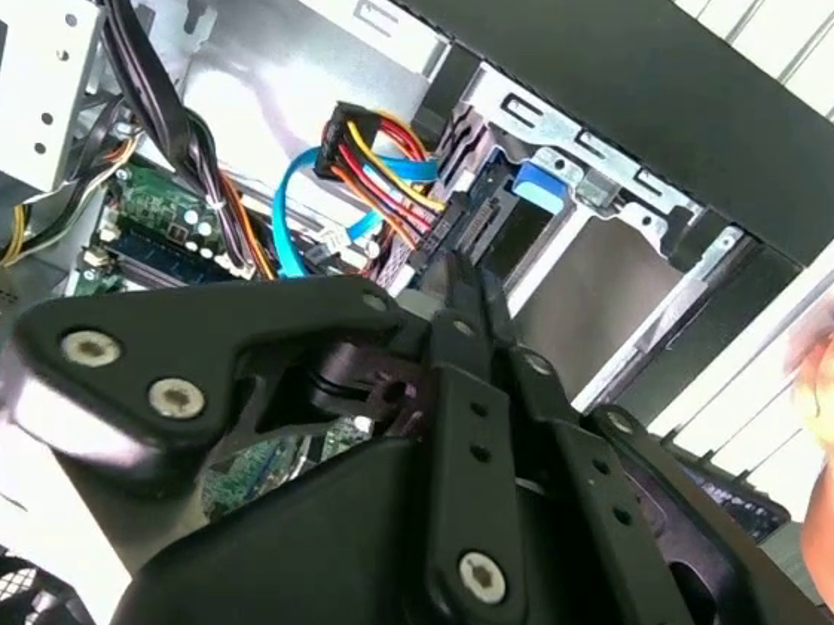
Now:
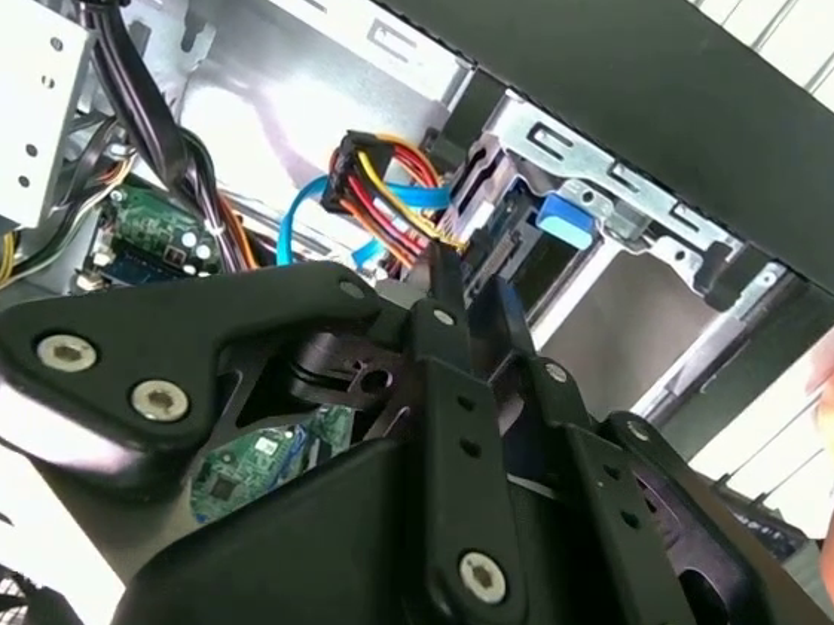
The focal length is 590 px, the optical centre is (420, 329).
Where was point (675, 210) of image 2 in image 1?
[639, 176]
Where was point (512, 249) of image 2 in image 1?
[491, 214]
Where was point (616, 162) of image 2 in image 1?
[583, 130]
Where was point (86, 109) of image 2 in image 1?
[94, 90]
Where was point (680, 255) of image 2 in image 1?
[646, 220]
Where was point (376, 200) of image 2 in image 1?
[366, 167]
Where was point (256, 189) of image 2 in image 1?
[255, 170]
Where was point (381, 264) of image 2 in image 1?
[373, 238]
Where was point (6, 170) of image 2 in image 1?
[24, 137]
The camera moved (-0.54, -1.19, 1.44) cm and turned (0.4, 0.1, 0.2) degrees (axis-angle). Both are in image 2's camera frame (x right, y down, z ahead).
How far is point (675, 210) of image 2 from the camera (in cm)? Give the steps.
Match in image 1: (639, 176)
Lens distortion: small
Corrected for the turn = (639, 176) rotated by (-0.4, -0.1, -0.2) degrees = (637, 180)
Parallax in x = 637 - 675 = -38 px
Pixels from centre = 637 - 420 = 217 px
Depth = (focal length · move right - pixels from centre · move ahead) / parallax = (590 · (-0.54) - 217 · 1.44) / (-38) = (-318.6 - 312.48) / (-38) = -631.08 / (-38) = 16.6 cm
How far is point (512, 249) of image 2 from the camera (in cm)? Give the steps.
Match in image 1: (491, 214)
Lens distortion: small
Corrected for the turn = (491, 214) rotated by (-0.4, -0.1, -0.2) degrees = (489, 218)
Parallax in y = 218 - 249 = -31 px
Pixels from centre = 218 - 329 = -111 px
Depth = (focal length · move down - pixels from centre · move ahead) / parallax = (590 · (-1.19) - (-111) · 1.44) / (-31) = (-702.1 - (-159.84)) / (-31) = -542.26 / (-31) = 17.5 cm
